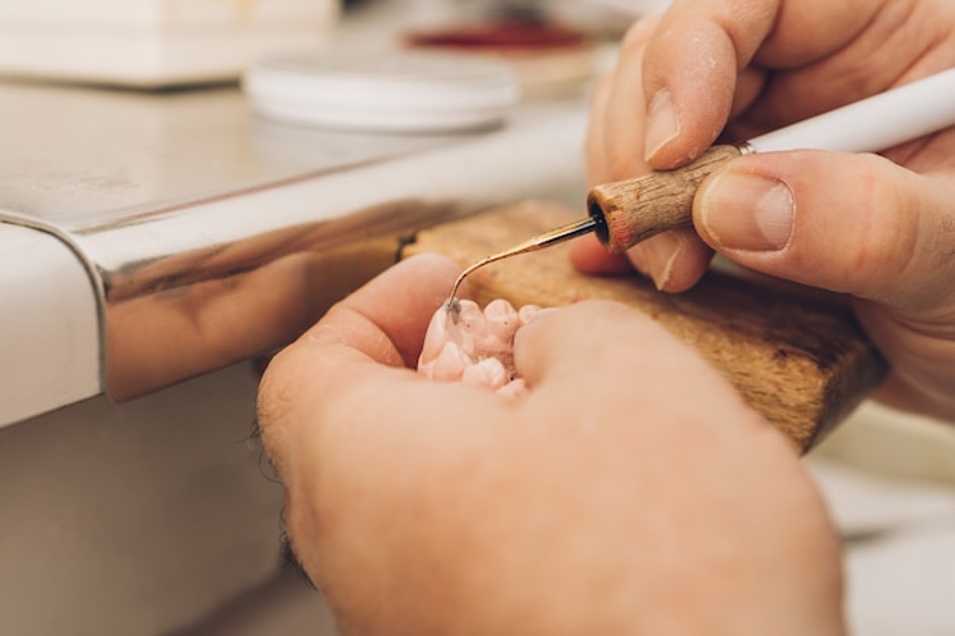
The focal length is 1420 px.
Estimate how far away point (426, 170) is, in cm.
29.5
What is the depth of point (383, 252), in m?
0.277
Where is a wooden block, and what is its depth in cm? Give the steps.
Location: (708, 316)
Opposite edges: (429, 229), (873, 385)
Apparent size = √((873 − 429)² + (385 − 229)²) = 471 px
Real size ≈ 8.8 cm
Distance from the camera = focal length × real size ÷ apparent size = 1420 × 8.8 ÷ 471 = 26.5 cm
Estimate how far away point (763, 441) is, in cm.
19.7
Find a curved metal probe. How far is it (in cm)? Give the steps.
Location: (524, 249)
Opposite edges: (446, 301), (598, 217)
Apparent size = √((598 − 446)² + (301 − 217)²) = 174 px
Real size ≈ 3.0 cm
Distance from the camera = focal length × real size ÷ apparent size = 1420 × 3.0 ÷ 174 = 24.5 cm
